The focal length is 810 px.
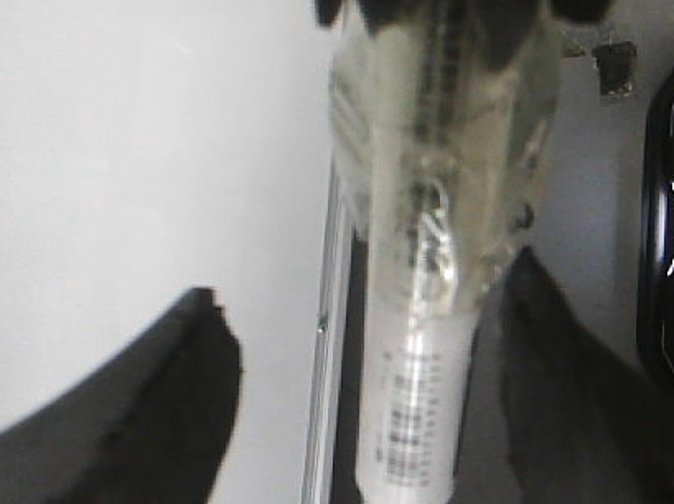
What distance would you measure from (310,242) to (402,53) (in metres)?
0.326

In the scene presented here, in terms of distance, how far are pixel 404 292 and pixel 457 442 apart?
0.032 metres

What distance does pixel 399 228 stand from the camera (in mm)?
86

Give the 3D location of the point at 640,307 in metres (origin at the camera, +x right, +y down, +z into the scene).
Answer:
(0.376, 0.068, 1.006)

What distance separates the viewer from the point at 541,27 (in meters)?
0.074

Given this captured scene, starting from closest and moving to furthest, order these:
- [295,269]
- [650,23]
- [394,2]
[394,2]
[295,269]
[650,23]

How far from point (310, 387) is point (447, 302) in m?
0.325

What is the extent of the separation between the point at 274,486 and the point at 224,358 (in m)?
0.297

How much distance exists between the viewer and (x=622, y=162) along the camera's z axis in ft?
3.315

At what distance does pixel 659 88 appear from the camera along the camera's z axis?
0.989m

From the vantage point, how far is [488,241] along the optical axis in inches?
3.38

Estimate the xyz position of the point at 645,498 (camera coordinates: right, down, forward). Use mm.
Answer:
(29, 23, 78)

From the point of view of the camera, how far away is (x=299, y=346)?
0.403m

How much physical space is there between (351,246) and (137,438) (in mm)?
318

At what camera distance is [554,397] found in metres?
0.100

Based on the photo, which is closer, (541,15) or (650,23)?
(541,15)

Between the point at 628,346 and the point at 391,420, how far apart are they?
0.991 m

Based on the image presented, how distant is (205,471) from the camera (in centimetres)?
11.9

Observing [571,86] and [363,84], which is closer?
[363,84]

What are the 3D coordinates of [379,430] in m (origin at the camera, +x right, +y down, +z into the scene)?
(0.005, 0.022, 0.105)

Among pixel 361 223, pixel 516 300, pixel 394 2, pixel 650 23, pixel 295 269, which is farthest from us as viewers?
pixel 650 23

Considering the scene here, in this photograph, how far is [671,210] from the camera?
0.905 m

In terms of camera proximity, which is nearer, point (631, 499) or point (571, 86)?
point (631, 499)
